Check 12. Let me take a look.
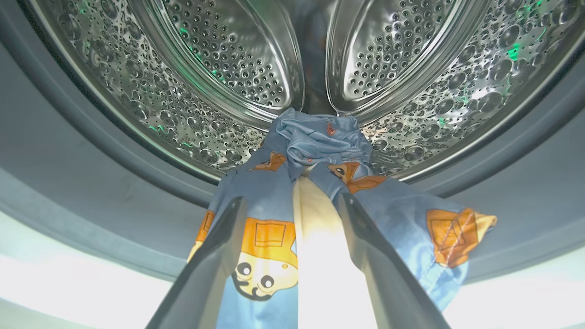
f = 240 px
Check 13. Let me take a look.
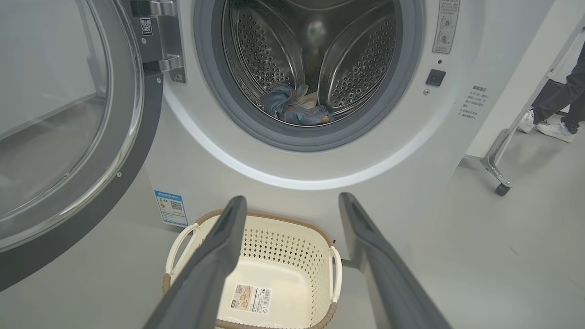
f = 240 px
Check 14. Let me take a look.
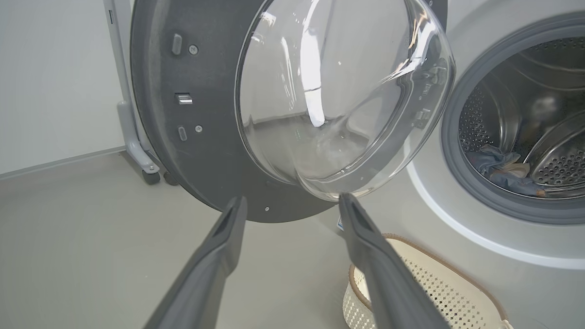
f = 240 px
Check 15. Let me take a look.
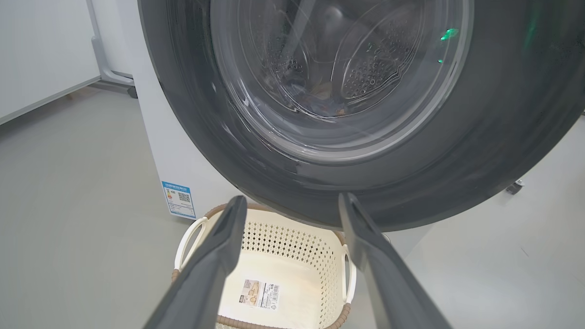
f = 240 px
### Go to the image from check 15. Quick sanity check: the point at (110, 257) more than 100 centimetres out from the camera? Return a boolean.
False

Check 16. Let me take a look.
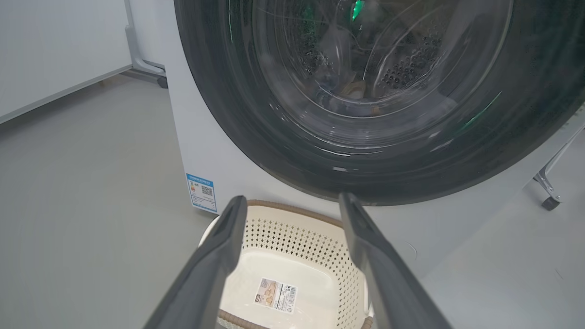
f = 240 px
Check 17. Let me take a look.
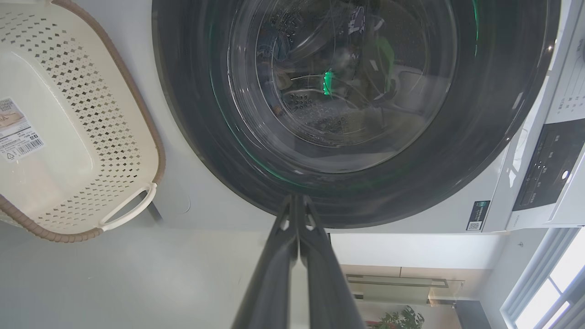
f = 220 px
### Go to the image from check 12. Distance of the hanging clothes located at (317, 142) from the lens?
Around 23.2 centimetres.

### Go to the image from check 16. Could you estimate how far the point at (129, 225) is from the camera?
Around 48.3 centimetres.

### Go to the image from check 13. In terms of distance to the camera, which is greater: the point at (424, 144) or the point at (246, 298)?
The point at (246, 298).

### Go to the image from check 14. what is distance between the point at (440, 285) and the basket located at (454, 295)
Around 3.6 centimetres.

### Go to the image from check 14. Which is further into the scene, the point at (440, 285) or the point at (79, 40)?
The point at (79, 40).

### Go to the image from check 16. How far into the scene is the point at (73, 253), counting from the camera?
Around 41.1 centimetres.

